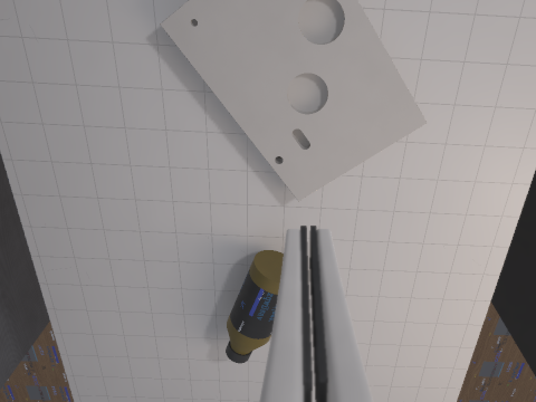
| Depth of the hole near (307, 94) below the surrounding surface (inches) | 0.3 |
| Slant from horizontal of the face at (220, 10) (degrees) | 0 |
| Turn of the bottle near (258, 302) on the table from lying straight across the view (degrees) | 70 |
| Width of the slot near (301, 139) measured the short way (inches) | 0.4 |
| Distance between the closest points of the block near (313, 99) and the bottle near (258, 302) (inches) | 3.0 |
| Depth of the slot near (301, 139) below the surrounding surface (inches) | 0.3 |
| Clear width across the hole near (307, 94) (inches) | 1.4 |
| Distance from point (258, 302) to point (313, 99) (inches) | 8.2 |
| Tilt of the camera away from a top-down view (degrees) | 28 |
